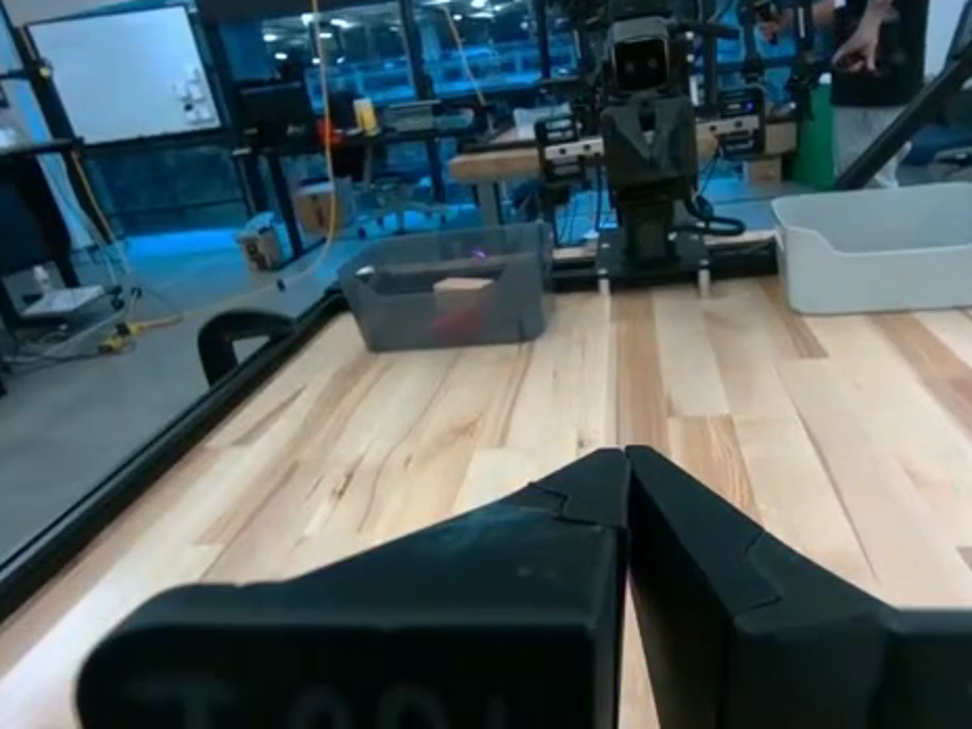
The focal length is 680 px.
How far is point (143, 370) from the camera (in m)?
3.161
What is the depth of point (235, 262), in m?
4.631
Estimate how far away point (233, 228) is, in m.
4.595
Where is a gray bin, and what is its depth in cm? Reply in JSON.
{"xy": [446, 289], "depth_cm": 63.0}
